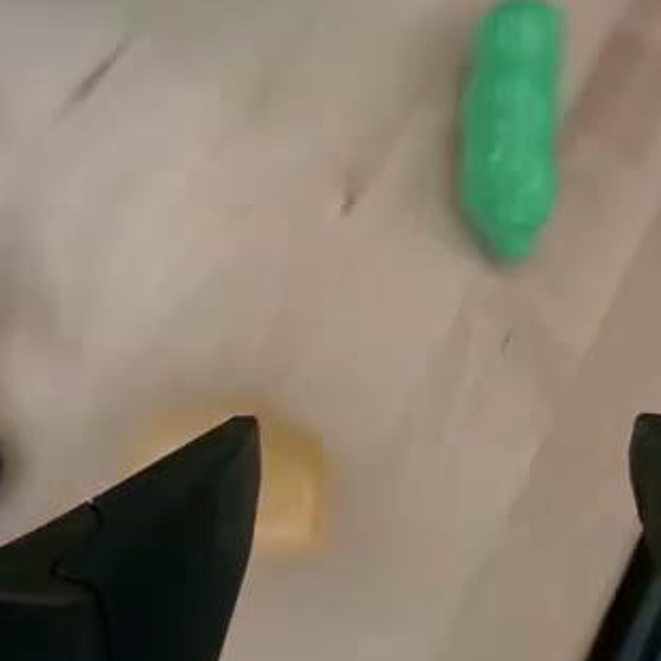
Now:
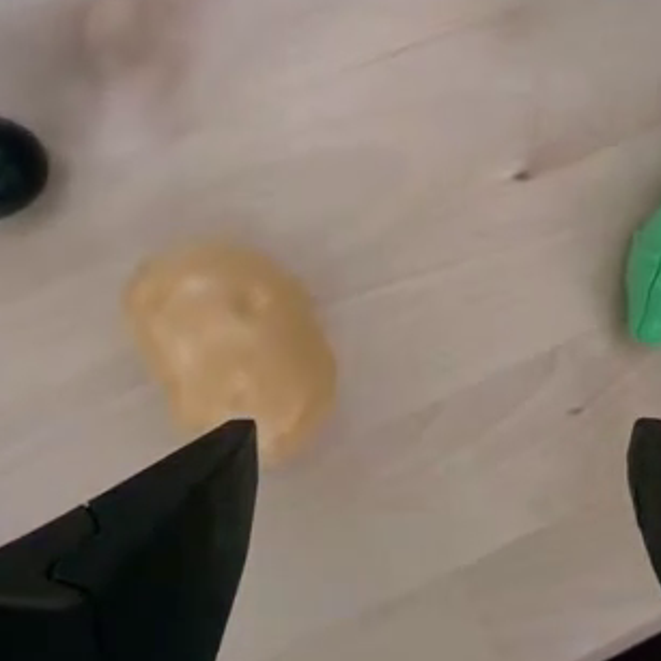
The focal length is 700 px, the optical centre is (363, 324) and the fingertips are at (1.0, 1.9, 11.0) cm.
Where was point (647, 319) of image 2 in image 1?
[507, 242]
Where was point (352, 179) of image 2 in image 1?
[230, 291]
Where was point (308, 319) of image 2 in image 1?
[273, 416]
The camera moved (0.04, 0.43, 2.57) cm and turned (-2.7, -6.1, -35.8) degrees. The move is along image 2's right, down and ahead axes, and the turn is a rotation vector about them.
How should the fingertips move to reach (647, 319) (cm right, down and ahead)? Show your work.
In image 1: (507, 242)
Lens distortion: small
Without the rotation = (507, 242) rotated by (2.7, 6.1, 35.8) degrees = (615, 334)
Shift in x = 615 − 647 = -32 px
Pixels from centre = 615 − 363 = 252 px
Depth = (focal length × move right − pixels from centre × move ahead) ÷ shift = (700 × 0.04 − 252 × 2.57) ÷ (-32) = (28 − 647.64) ÷ (-32) = -619.64 ÷ (-32) = 19.4 cm
Right of the camera = (x − centre x) × depth ÷ focal length = (647 − 363) × 19.4 ÷ 700 = 7.9 cm
Down from the camera = (y − centre y) × depth ÷ focal length = (319 − 324) × 19.4 ÷ 700 = -0.1 cm
Offset = (right, down, depth) − fingertips = (7.9, -0.1, 19.4) − (1.0, 1.9, 11.0) = (6.9, -2.0, 8.4) cm
Between the fingers? no
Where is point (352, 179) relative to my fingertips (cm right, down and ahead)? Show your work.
In image 1: (230, 291)
Lens distortion: small
Without the rotation = (230, 291) rotated by (2.7, 6.1, 35.8) degrees = (355, 212)
Shift in y = 212 − 179 = 33 px
Pixels from centre = 212 − 324 = -112 px
Depth = (focal length × move down − pixels from centre × move ahead) ÷ shift = (700 × 0.43 − (-112) × 2.57) ÷ 33 = (301 − (-287.84)) ÷ 33 = 588.84 ÷ 33 = 17.8 cm
Right of the camera = (x − centre x) × depth ÷ focal length = (352 − 363) × 17.8 ÷ 700 = -0.3 cm
Down from the camera = (y − centre y) × depth ÷ focal length = (179 − 324) × 17.8 ÷ 700 = -3.7 cm
Offset = (right, down, depth) − fingertips = (-0.3, -3.7, 17.8) − (1.0, 1.9, 11.0) = (-1.3, -5.6, 6.8) cm
Between the fingers? no
